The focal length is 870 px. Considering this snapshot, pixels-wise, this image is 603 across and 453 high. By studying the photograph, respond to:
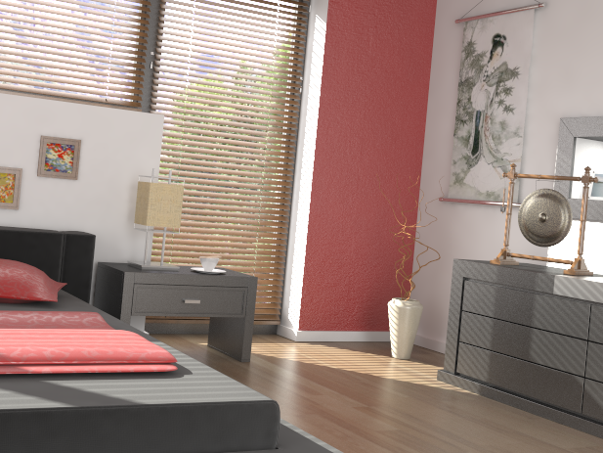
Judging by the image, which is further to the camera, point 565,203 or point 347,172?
point 347,172

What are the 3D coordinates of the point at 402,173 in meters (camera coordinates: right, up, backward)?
(0.62, 0.33, -5.42)

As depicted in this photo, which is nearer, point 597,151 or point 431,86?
point 597,151

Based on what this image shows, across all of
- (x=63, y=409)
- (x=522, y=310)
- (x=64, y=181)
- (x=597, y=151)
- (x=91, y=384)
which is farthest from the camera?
(x=597, y=151)

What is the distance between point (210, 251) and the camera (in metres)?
4.96

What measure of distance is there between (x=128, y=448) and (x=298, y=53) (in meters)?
3.55

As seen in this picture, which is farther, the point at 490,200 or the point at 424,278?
the point at 424,278

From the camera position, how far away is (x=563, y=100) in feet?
14.9

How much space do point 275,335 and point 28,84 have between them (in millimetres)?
2061

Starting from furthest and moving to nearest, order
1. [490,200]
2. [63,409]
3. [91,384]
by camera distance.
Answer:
[490,200] → [91,384] → [63,409]

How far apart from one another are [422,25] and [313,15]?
0.72 m

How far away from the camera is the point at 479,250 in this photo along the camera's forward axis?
5019mm

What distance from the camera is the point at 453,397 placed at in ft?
13.2

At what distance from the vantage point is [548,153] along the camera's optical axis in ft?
15.2

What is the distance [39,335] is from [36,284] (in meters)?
0.97

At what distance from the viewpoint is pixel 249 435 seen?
2.22m

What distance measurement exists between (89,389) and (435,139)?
143 inches

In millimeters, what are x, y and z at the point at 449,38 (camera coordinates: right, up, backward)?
(906, 1156, -5345)

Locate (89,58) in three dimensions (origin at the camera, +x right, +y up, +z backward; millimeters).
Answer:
(-1127, 893, -4519)

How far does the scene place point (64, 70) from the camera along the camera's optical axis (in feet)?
14.8

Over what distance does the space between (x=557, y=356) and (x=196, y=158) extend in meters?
2.26

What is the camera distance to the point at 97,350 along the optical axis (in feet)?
7.95

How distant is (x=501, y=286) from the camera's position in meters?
4.10
